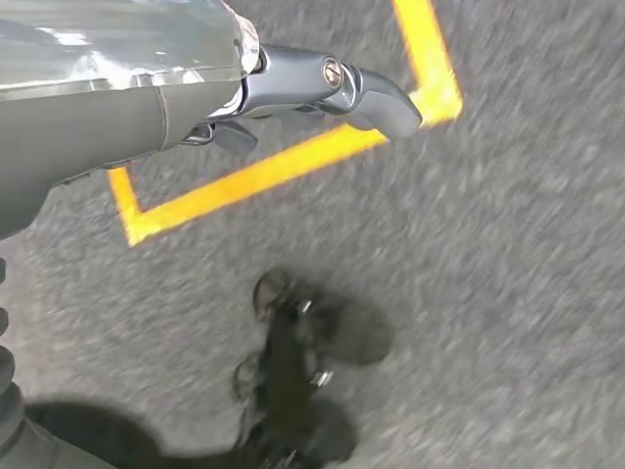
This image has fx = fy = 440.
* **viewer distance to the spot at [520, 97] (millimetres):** 355
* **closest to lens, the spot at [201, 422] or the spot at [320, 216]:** spot at [320, 216]
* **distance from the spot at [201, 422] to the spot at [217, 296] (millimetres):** 166
